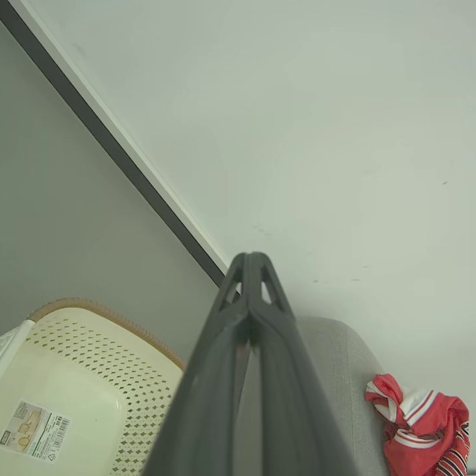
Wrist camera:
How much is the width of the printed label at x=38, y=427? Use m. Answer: 0.079m.
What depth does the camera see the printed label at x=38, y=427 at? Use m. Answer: 0.443m.
